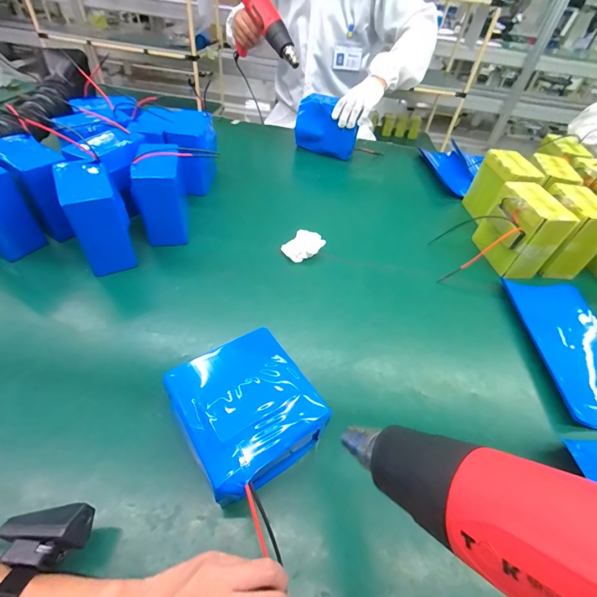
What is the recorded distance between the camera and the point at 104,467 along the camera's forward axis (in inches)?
14.37

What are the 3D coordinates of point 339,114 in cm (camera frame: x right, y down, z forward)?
(11.5, -51.4, 89.0)

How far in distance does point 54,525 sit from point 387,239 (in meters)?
0.705

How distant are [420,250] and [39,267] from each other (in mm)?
751

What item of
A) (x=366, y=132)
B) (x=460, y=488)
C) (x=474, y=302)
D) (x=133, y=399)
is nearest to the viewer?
(x=460, y=488)

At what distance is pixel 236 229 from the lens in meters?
0.693

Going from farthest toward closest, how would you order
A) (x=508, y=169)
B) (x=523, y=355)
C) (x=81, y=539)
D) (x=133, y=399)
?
(x=508, y=169) → (x=523, y=355) → (x=133, y=399) → (x=81, y=539)

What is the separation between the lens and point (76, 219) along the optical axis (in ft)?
1.607

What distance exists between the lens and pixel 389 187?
0.912m

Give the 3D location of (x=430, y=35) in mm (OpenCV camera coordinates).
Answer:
(365, -728, 885)

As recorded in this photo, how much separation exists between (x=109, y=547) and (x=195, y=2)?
2802mm

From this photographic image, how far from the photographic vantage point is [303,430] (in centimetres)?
34.3

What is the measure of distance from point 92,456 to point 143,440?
56 millimetres

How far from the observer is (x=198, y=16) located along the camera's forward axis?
2.081m

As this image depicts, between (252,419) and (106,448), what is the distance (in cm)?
19.2

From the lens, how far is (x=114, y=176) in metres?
0.605

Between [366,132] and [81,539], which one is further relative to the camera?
[366,132]

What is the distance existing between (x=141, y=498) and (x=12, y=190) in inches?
20.76

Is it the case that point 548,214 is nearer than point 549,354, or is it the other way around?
point 548,214

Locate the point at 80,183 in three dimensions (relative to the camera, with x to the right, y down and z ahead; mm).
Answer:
(-345, -182, 504)

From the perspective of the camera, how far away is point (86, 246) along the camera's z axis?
52.8cm

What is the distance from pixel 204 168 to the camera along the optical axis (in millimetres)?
718

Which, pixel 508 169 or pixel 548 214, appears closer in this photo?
pixel 548 214
